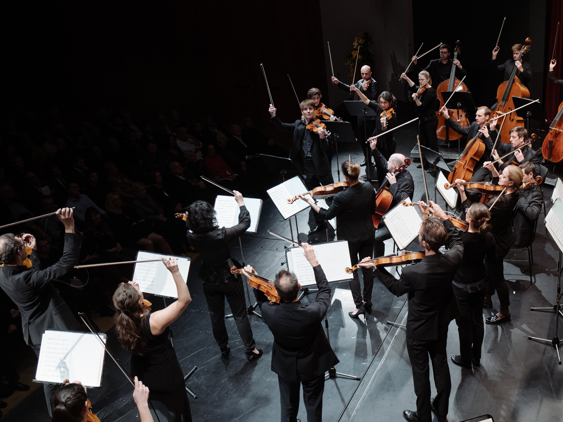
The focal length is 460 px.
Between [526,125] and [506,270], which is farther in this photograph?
[526,125]

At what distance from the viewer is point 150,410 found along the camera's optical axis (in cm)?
308

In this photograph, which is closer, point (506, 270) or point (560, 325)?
point (560, 325)

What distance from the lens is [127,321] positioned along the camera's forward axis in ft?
8.84

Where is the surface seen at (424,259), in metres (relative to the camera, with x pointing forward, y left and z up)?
(2.97, -0.92, -0.32)

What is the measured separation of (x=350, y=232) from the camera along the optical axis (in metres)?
4.28

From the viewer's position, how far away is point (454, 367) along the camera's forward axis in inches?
151

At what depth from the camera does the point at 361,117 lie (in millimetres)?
7230

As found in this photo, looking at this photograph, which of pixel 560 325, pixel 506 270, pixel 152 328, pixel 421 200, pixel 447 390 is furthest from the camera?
pixel 421 200

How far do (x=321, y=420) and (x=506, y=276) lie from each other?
286 cm

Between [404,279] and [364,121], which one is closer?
[404,279]

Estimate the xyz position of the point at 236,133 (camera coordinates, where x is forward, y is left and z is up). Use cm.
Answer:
(755, 73, 126)

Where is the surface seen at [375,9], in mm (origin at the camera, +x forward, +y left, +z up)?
(9880, -2023, 4311)

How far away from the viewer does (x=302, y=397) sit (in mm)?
4213

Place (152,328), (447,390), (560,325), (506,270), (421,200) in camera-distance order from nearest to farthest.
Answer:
(152,328) < (447,390) < (560,325) < (506,270) < (421,200)

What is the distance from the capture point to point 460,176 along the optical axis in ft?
18.3

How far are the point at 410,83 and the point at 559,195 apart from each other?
157 inches

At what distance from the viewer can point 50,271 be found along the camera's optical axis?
11.2 ft

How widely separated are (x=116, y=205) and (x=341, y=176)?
3617 millimetres

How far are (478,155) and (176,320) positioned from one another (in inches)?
157

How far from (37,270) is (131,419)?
144 cm

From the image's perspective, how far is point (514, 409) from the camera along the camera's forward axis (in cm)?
338

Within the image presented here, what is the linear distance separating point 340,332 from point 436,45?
744 centimetres
